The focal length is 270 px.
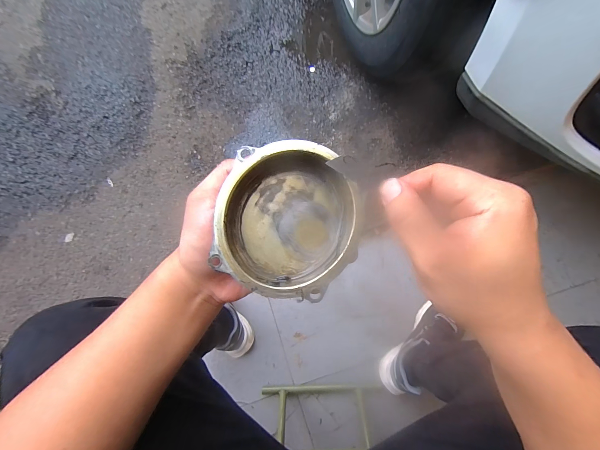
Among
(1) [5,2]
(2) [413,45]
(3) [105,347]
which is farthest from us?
(1) [5,2]

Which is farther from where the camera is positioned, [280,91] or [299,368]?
[280,91]

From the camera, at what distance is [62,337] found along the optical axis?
260 millimetres

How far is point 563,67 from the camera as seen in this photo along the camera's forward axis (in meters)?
0.351

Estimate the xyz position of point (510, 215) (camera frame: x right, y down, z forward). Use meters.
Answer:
(0.111, -0.005, 0.144)

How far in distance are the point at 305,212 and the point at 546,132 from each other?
47.7cm

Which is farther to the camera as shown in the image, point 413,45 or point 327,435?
point 327,435

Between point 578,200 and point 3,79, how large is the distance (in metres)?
1.831

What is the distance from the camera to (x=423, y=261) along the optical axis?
0.526 feet

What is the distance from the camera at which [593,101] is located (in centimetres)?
35.7

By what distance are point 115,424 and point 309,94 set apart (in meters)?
0.912

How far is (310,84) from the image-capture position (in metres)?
0.895

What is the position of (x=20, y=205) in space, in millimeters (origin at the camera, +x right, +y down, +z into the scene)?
(-888, -63, 865)

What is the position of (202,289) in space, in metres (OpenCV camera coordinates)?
(-0.076, 0.050, 0.211)

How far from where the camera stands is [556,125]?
419mm

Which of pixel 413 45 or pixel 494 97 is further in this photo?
pixel 413 45

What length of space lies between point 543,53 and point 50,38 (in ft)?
4.525

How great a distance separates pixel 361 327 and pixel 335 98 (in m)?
0.701

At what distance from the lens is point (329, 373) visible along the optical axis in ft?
2.307

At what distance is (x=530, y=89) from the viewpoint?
1.335 ft

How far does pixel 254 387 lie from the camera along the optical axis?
71.0 cm

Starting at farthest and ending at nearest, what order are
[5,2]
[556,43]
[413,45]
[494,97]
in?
[5,2] > [413,45] > [494,97] > [556,43]

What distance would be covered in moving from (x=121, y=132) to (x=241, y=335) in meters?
0.756
